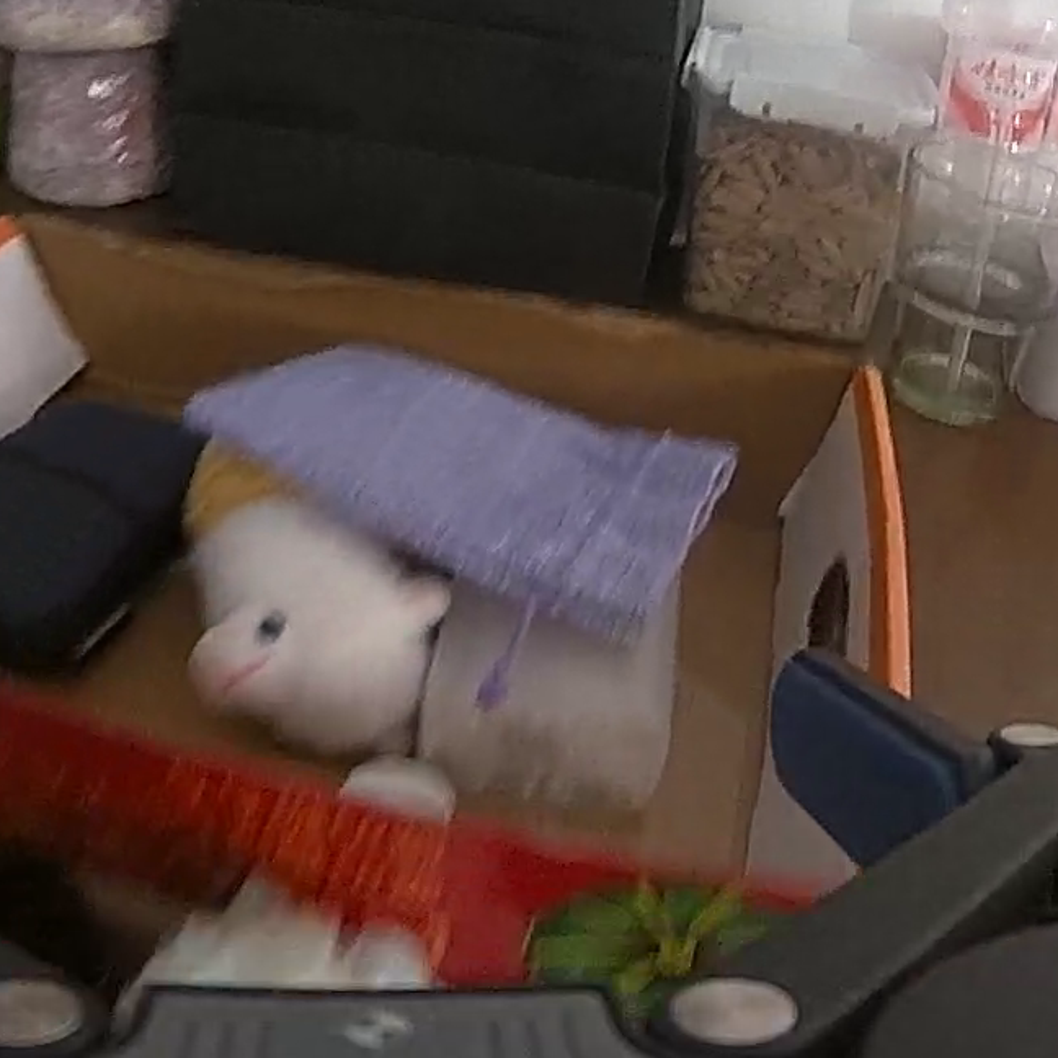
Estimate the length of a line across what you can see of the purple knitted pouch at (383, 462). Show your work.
Physical size ≈ 14.6 cm
Edge pixels: (188, 407), (688, 548)
Size in pixels = sqrt((688 - 188)^2 + (548 - 407)^2) = 520 px
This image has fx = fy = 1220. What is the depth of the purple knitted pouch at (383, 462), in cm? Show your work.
Depth = focal length * physical size / size in pixels = 1220 * 14.6 / 520 = 34.3 cm
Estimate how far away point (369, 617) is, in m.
0.308
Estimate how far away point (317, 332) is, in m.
0.448
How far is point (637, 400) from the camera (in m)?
0.419
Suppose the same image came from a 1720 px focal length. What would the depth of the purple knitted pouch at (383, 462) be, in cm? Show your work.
Depth = focal length * physical size / size in pixels = 1720 * 14.6 / 520 = 48.3 cm
